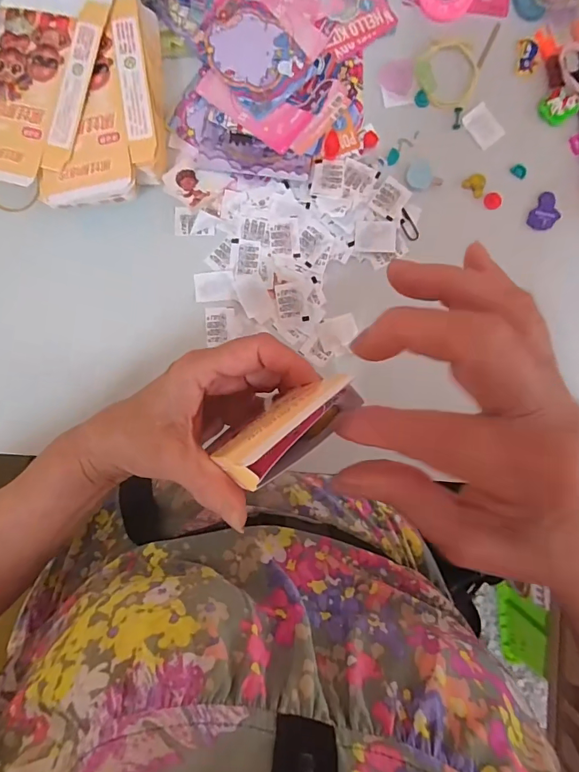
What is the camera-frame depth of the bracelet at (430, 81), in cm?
33.1
